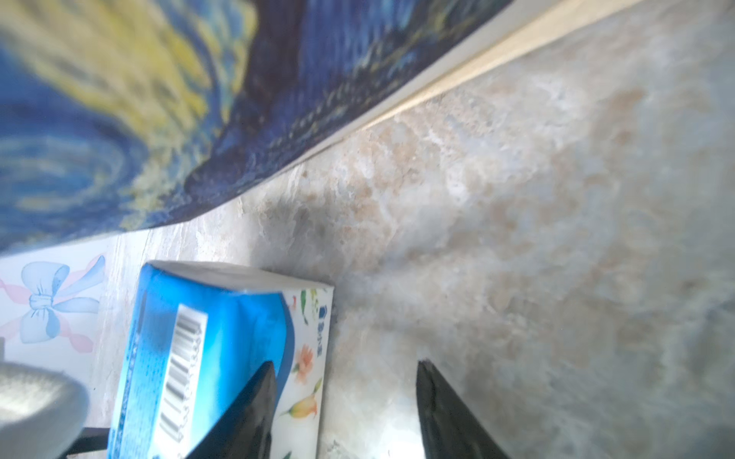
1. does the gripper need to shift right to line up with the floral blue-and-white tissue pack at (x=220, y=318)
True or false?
False.
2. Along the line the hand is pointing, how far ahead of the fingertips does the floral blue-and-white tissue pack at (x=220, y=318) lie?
0.7 centimetres.
